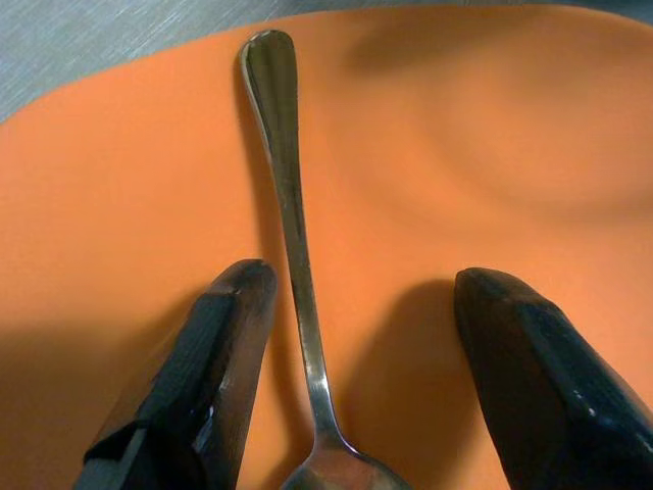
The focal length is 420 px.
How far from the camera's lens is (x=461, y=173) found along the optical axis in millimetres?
120

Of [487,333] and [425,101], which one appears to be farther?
[425,101]

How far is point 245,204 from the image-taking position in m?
0.125

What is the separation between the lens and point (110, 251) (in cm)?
12.0

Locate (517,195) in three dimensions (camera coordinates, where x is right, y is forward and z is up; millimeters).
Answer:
(54, 116, 15)

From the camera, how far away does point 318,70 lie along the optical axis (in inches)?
5.38

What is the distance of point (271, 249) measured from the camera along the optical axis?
0.378 ft

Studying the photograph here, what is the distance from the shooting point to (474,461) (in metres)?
0.089

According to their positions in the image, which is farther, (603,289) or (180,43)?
(180,43)

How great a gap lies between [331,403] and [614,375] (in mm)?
59

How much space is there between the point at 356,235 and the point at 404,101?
0.048 m

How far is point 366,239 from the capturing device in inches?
4.56

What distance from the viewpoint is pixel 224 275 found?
0.090 m

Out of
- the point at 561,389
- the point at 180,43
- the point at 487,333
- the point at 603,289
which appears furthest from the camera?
the point at 180,43

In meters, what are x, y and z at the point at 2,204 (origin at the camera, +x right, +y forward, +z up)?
(-0.100, 0.126, 0.014)

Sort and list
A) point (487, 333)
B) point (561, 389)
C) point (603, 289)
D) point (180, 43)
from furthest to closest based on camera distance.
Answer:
point (180, 43), point (603, 289), point (487, 333), point (561, 389)

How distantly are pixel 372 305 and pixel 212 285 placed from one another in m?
0.043

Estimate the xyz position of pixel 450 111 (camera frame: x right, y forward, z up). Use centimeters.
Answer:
(3.8, 12.6, 4.2)

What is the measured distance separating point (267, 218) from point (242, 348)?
54 millimetres

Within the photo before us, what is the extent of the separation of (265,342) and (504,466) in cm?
5.4

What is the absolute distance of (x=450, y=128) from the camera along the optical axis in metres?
0.124

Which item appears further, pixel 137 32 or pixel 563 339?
pixel 137 32

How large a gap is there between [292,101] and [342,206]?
4.1 centimetres
